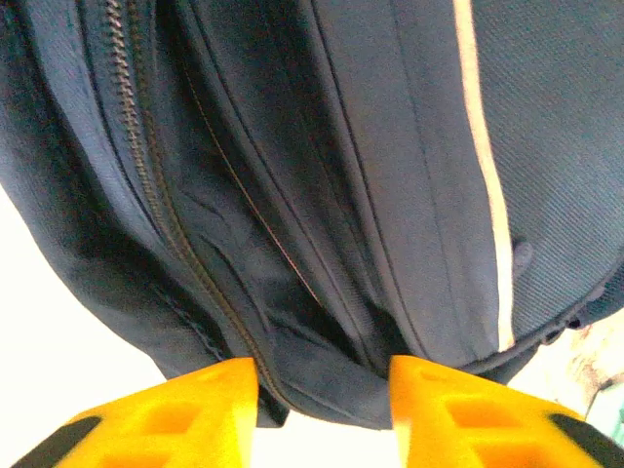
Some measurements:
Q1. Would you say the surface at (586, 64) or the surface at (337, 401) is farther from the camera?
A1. surface at (586, 64)

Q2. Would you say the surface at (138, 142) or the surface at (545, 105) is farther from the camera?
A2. surface at (545, 105)

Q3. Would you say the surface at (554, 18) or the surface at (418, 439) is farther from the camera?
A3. surface at (554, 18)

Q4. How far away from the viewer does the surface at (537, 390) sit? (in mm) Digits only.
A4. 379

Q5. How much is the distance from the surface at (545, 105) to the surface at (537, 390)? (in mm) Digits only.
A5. 329

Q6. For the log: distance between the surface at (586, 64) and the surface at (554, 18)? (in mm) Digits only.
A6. 29

